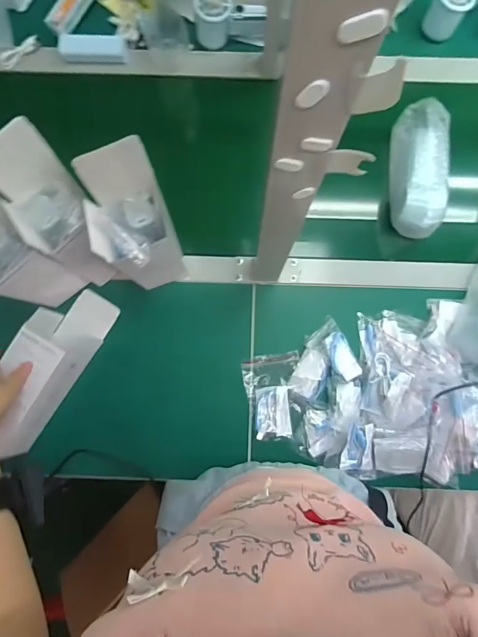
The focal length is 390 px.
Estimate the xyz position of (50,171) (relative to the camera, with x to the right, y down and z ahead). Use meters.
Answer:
(-0.214, -0.166, 0.436)

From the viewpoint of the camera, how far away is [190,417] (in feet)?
2.246

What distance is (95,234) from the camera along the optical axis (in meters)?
0.421

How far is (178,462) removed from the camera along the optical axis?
2.182 feet

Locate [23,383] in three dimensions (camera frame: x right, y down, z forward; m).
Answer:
(-0.286, 0.086, 0.511)

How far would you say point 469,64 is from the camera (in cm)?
67.0

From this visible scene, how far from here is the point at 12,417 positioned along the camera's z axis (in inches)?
19.66

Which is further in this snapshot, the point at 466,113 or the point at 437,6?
the point at 466,113

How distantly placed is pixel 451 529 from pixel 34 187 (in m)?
1.249

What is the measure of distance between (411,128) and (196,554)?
2.045 feet

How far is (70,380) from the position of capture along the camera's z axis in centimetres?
56.6

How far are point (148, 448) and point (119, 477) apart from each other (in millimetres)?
61

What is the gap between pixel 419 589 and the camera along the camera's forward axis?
0.202 metres

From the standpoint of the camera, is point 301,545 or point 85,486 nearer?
point 301,545

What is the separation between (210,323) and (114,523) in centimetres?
59.7

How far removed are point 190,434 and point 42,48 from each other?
0.701 m

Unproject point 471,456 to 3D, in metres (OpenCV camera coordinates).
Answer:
(0.331, 0.195, 0.549)

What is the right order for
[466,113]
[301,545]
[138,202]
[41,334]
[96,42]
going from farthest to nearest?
[466,113] > [96,42] > [41,334] > [138,202] > [301,545]

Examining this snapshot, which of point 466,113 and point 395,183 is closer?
point 395,183

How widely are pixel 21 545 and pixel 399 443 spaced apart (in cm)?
47.0

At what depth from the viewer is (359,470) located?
55.6 centimetres

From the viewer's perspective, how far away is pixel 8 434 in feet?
1.643

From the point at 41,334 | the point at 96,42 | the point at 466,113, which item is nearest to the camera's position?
the point at 41,334
